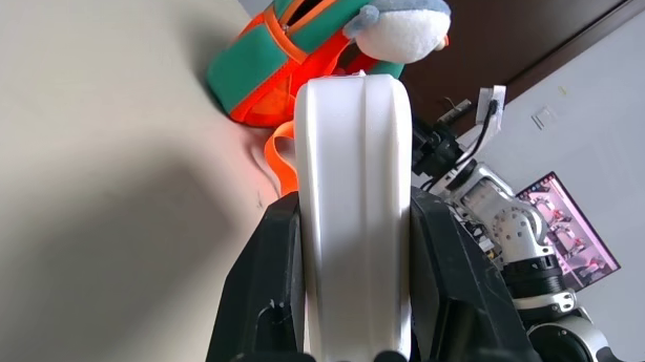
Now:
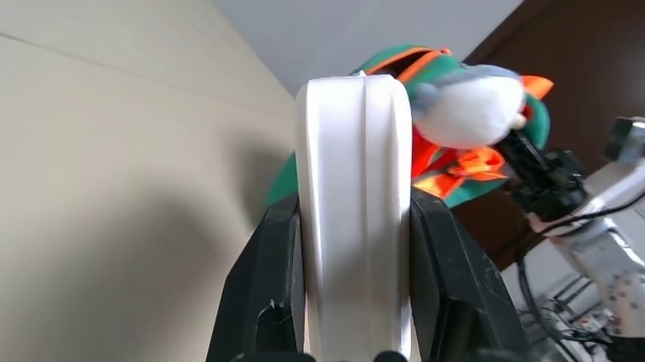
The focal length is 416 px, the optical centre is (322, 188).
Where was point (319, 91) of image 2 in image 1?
moved
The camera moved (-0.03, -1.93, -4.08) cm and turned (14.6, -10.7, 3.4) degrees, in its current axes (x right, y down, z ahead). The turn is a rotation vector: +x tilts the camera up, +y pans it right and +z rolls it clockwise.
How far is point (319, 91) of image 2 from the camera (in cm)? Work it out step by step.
Same point in image 1: it moved, so can't triangulate
Depth ≈ 10.5 cm
